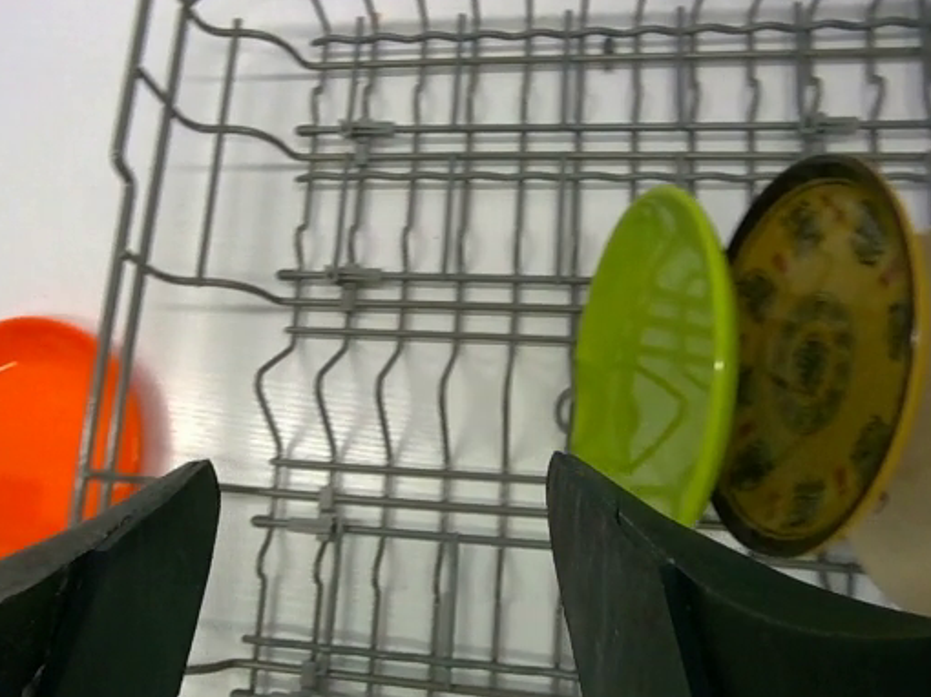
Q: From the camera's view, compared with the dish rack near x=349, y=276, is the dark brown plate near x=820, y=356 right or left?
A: Right
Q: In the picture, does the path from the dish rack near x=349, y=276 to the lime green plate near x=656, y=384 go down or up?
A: Down
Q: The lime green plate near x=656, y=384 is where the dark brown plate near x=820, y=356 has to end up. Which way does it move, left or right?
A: Left
